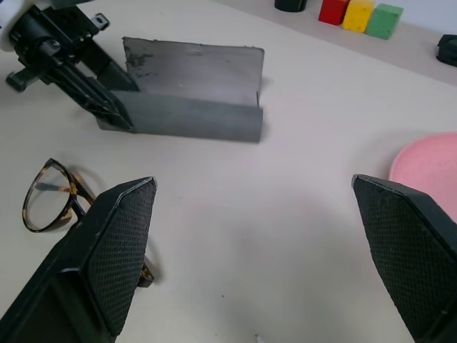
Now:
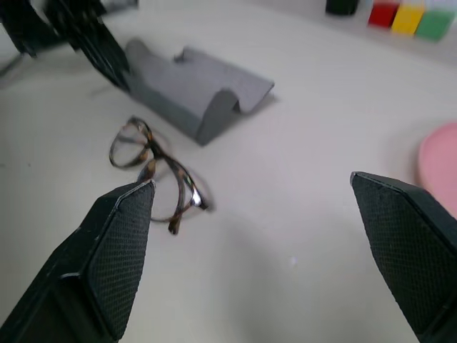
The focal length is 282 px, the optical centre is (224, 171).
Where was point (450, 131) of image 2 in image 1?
[422, 152]
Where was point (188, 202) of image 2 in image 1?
hidden
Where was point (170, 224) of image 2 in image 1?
hidden
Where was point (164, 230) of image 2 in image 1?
hidden
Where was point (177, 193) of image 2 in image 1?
hidden
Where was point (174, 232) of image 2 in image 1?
hidden
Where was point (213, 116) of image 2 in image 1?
moved
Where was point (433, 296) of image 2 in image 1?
on the gripper
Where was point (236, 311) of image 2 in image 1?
out of view
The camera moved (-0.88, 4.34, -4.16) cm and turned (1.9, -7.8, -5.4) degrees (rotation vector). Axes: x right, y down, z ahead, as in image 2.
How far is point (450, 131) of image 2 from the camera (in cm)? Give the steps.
Same point in image 1: (422, 152)
Lens distortion: small
With the camera's turn undone = (422, 152) rotated by (-1.9, 7.8, 5.4) degrees = (486, 183)
Disparity in y = 183 - 131 = 52 px
Pixels from centre = 183 - 171 = 12 px
Depth = (focal length * move down - pixels from centre * move ahead) / disparity = (282 * 4.34 - 12 * (-4.16)) / 52 = (1223.88 - (-49.92)) / 52 = 1273.8 / 52 = 24.5 cm
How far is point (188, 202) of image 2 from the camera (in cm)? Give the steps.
Same point in image 1: hidden, so can't triangulate
Estimated depth ~ 21.8 cm
